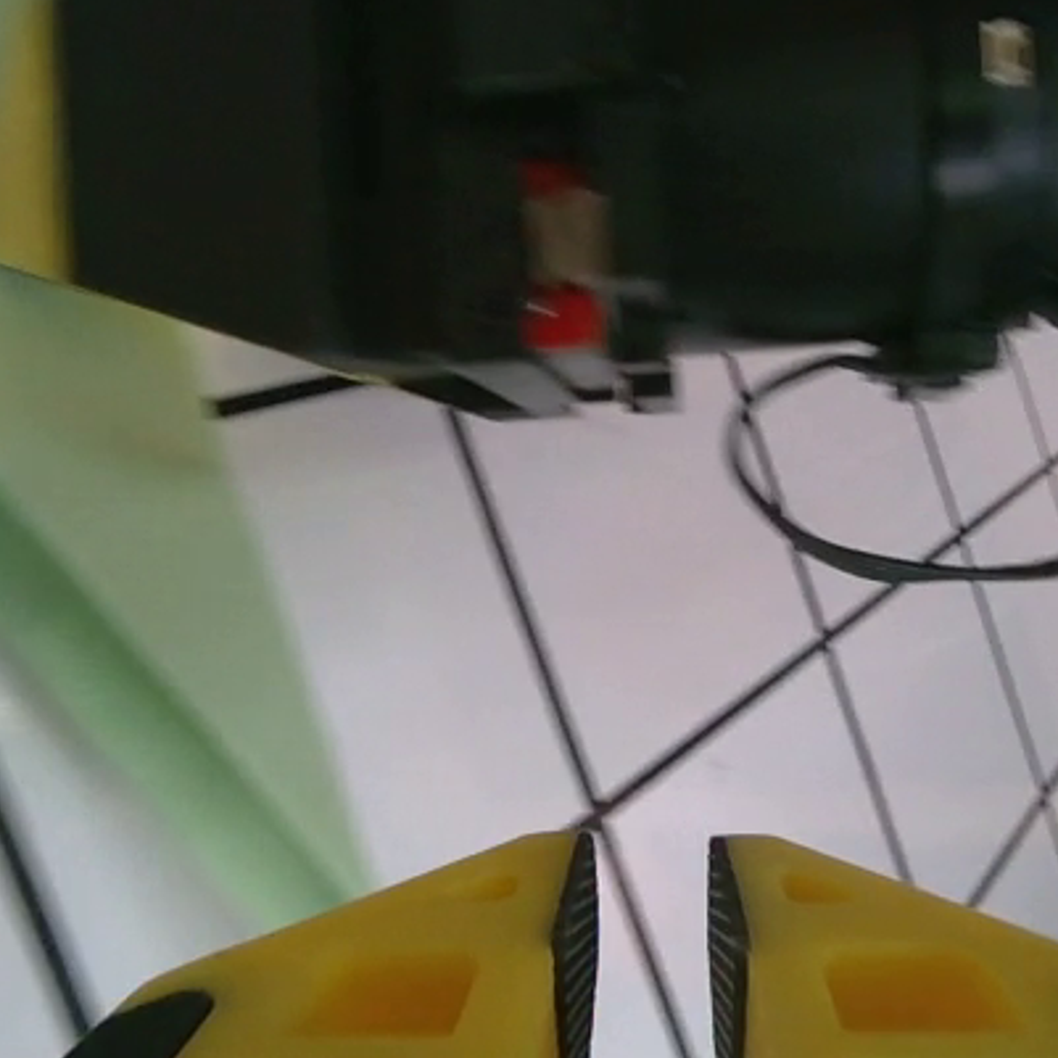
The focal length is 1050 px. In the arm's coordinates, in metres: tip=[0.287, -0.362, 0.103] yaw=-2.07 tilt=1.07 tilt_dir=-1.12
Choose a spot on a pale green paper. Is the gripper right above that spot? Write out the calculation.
Pale green paper: pixel (25, 423)
Spot straight below the gripper: (185, 871)
Gap right in the image ~ -0.034 m
Gap up in the image ~ 0.064 m
Image right, in the arm's axes = (cos(yaw), sin(yaw)) = (cos(-2.07), sin(-2.07)) = (-0.479, -0.878)
Image up, in the arm's axes = (-sin(yaw), cos(yaw)) = (0.878, -0.479)
Move = gap right * image right + gap up * image up = -0.034 * (-0.479, -0.878) + 0.064 * (0.878, -0.479) = (0.072, -0.001) m
Target = tip + move = (0.287, -0.362) + (0.072, -0.001) = (0.359, -0.363) m
Distance to move = sqrt(0.072**2 + (-0.001)**2) = 0.072 m
Lined up (within 0.02 m)? 0.072 >= 0.02, so no
